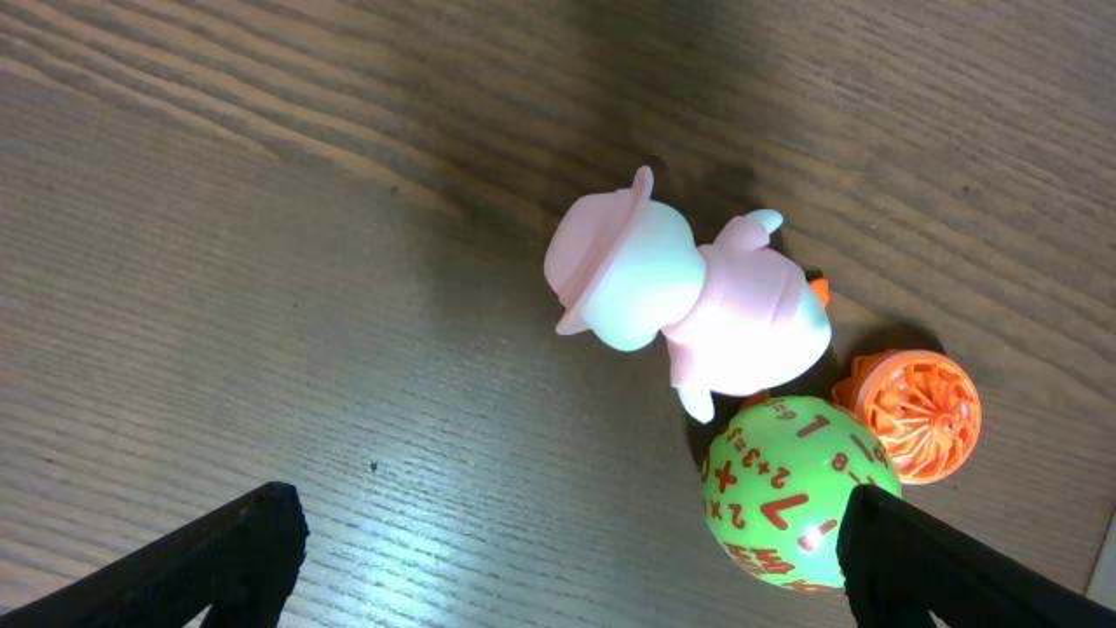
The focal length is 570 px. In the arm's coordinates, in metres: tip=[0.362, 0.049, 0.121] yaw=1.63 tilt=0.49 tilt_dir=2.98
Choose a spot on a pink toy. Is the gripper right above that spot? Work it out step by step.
Pink toy: at (722, 295)
Where the gripper would land: (520, 403)
Gap right in the image ~ 0.064 m
Gap up in the image ~ 0.041 m
Image right, in the arm's axes = (cos(yaw), sin(yaw)) = (cos(1.63), sin(1.63)) = (-0.059, 0.998)
Image up, in the arm's axes = (-sin(yaw), cos(yaw)) = (-0.998, -0.059)
Move = gap right * image right + gap up * image up = 0.064 * (-0.059, 0.998) + 0.041 * (-0.998, -0.059) = (-0.045, 0.061) m
Goal = tip + move = (0.362, 0.049) + (-0.045, 0.061) = (0.317, 0.110) m
Distance to move = sqrt((-0.045)**2 + 0.061**2) = 0.076 m
Lined up (within 0.02 m)? 0.076 >= 0.02, so no
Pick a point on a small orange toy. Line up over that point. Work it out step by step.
Small orange toy: at (909, 391)
Where the gripper would land: (520, 403)
Gap right in the image ~ 0.148 m
Gap up in the image ~ 0.007 m
Image right, in the arm's axes = (cos(yaw), sin(yaw)) = (cos(1.63), sin(1.63)) = (-0.059, 0.998)
Image up, in the arm's axes = (-sin(yaw), cos(yaw)) = (-0.998, -0.059)
Move = gap right * image right + gap up * image up = 0.148 * (-0.059, 0.998) + 0.007 * (-0.998, -0.059) = (-0.016, 0.147) m
Goal = tip + move = (0.362, 0.049) + (-0.016, 0.147) = (0.346, 0.196) m
Distance to move = sqrt((-0.016)**2 + 0.147**2) = 0.148 m
Lined up to begin with (within 0.02 m)? 0.148 >= 0.02, so no
